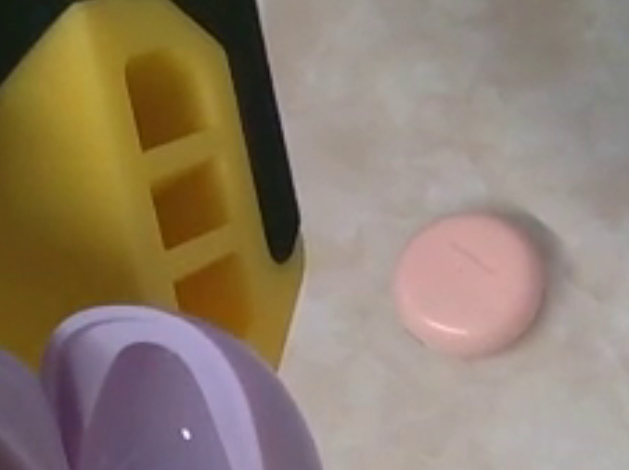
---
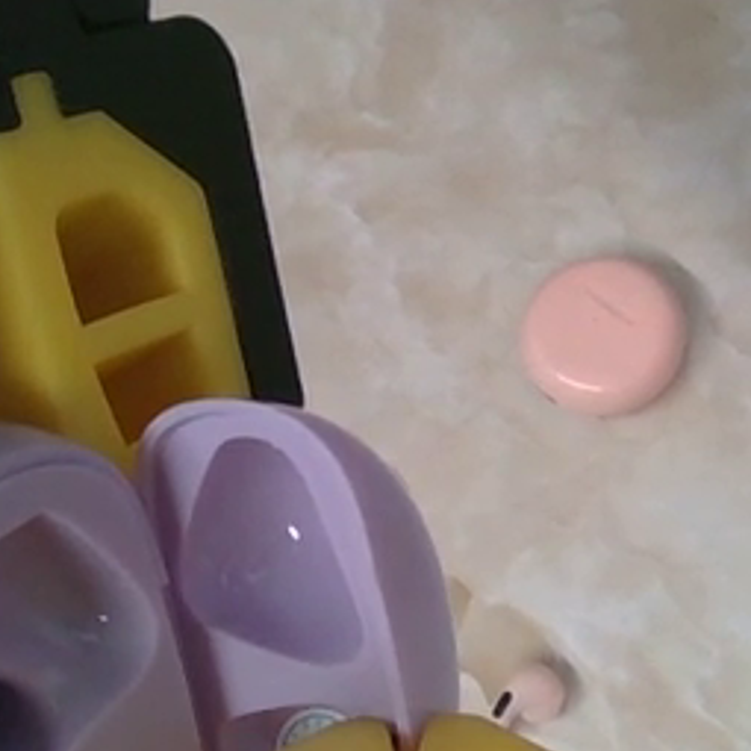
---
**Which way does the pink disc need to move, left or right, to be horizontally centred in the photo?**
Left

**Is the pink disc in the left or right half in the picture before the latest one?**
Right

